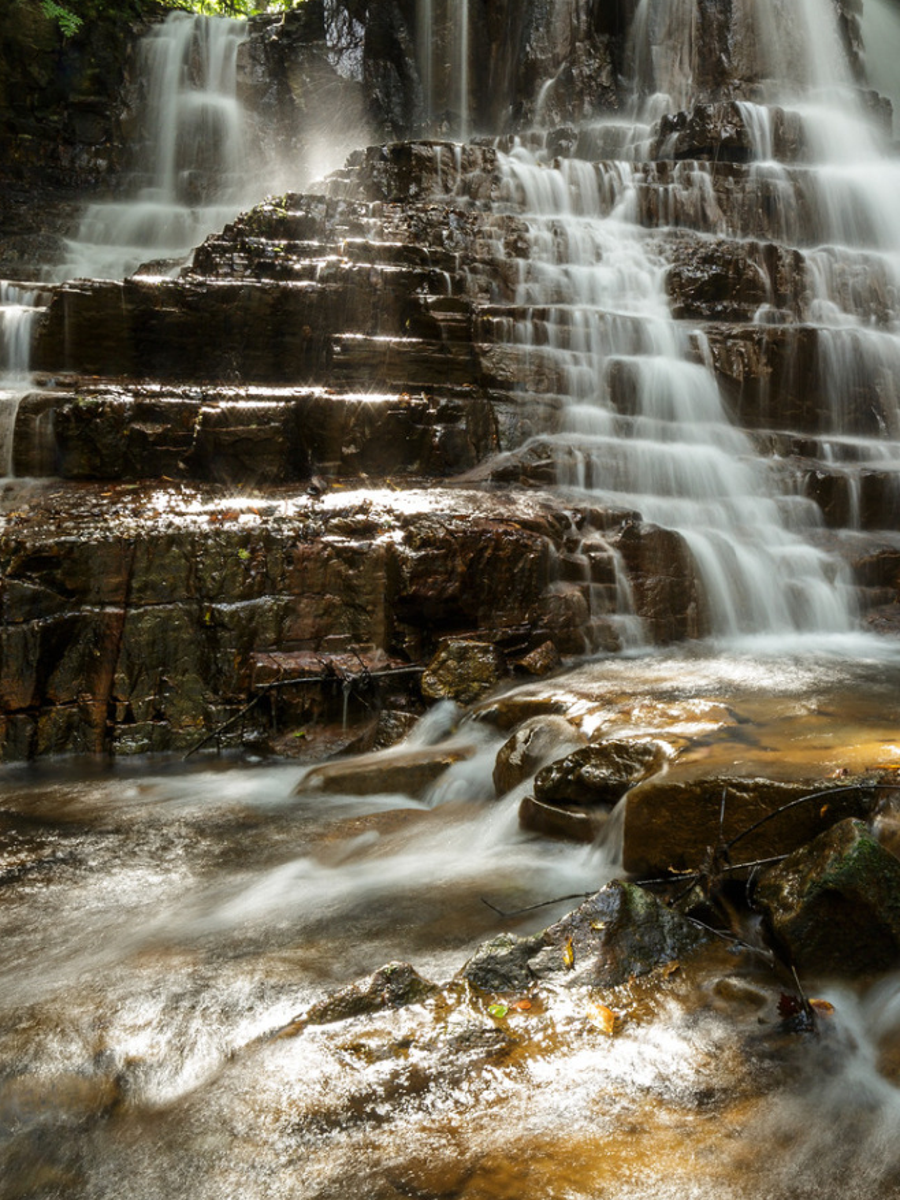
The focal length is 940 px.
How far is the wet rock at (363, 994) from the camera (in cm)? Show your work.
Edges: (302, 1018), (437, 987)
Physical span ≈ 39.7 cm
Apparent span = √((437 - 302)² + (1018 - 987)²) = 139 px
Depth = focal length × physical span / apparent span = 940 × 39.7 / 139 = 268.5 cm
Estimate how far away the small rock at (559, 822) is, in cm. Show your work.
Edges: (519, 807), (610, 819)
Physical span ≈ 35.6 cm
Apparent span = √((610 - 519)² + (819 - 807)²) = 92 px
Depth = focal length × physical span / apparent span = 940 × 35.6 / 92 = 363.7 cm
